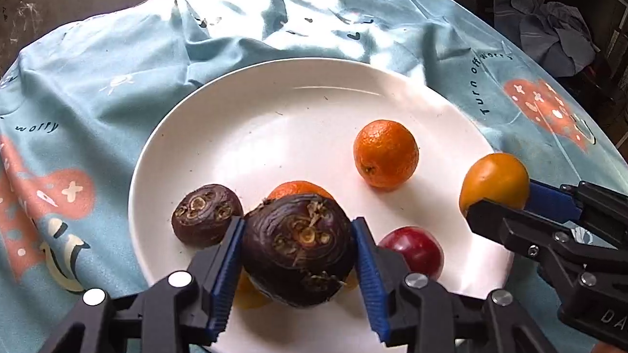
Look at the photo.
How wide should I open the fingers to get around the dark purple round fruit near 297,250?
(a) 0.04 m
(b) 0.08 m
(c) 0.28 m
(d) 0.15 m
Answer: (a)
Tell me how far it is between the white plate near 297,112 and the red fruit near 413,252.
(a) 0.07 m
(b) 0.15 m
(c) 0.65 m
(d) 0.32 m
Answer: (b)
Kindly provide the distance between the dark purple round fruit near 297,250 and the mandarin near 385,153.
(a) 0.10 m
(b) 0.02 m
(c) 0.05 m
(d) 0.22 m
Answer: (a)
